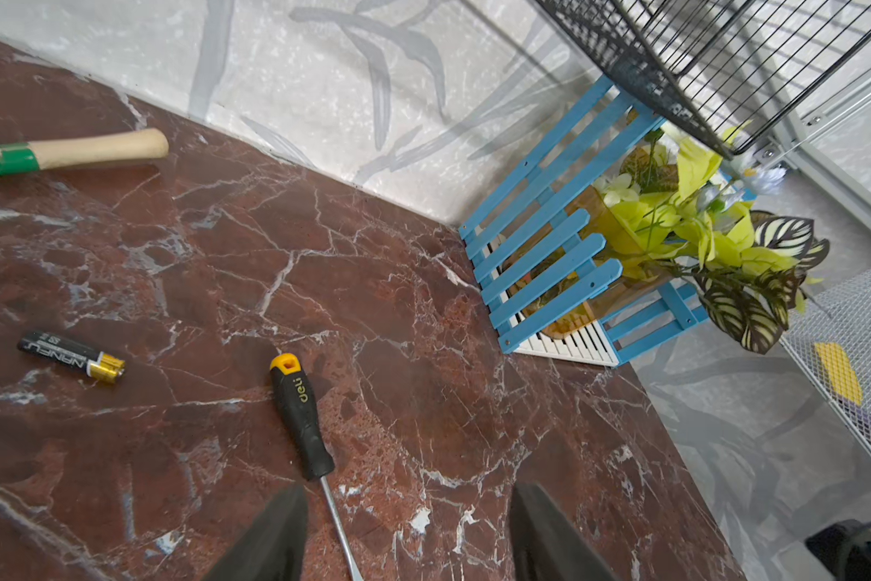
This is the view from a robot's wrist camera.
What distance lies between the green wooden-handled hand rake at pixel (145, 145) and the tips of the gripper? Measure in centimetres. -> The green wooden-handled hand rake at pixel (145, 145) is 34.3 centimetres away.
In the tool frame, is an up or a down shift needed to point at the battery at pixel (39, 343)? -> To aim directly at the battery at pixel (39, 343), the end effector must shift, in its own frame, down.
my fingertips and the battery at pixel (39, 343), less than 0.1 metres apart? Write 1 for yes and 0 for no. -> 0
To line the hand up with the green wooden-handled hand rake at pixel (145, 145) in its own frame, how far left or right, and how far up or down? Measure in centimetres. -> To line the gripper up with the green wooden-handled hand rake at pixel (145, 145) in its own frame, it should move 21.6 centimetres to the left and 5.4 centimetres up.
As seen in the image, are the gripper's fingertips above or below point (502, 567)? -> The gripper's fingertips appear above point (502, 567) in the image.
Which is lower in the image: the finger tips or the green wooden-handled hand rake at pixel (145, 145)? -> In the image, the finger tips appear lower than the green wooden-handled hand rake at pixel (145, 145).
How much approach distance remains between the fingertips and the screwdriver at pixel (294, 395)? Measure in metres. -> That'd be 0.141 metres.
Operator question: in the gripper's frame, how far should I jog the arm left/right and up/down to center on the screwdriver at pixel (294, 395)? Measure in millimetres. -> The in-plane displacement from the gripper axis to the screwdriver at pixel (294, 395) amounts to 80 millimetres to the left and 90 millimetres down.
